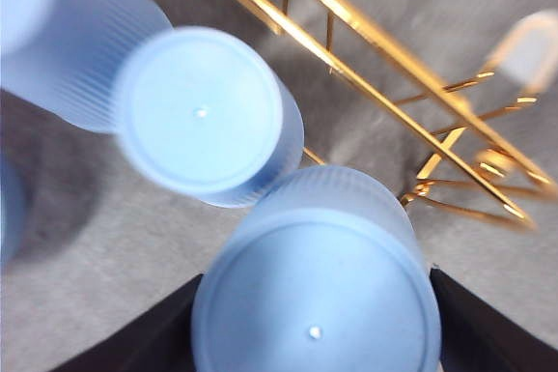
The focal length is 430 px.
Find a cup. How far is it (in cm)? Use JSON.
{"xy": [316, 320], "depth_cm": 10.1}
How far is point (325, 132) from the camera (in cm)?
29.2
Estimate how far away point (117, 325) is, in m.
0.30
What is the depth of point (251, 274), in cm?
10.1
